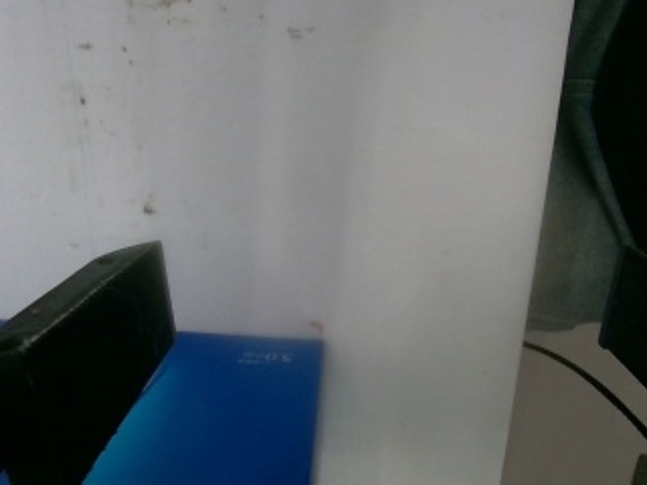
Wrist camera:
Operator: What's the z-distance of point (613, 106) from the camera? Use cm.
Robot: Approximately 34.4 cm
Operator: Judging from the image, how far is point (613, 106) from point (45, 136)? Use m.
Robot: Approximately 0.417 m
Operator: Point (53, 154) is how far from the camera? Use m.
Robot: Approximately 0.285 m
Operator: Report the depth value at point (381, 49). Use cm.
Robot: Approximately 26.1 cm
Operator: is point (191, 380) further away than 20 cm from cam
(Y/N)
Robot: Y
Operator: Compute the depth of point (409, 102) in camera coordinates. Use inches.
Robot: Approximately 10.5 in
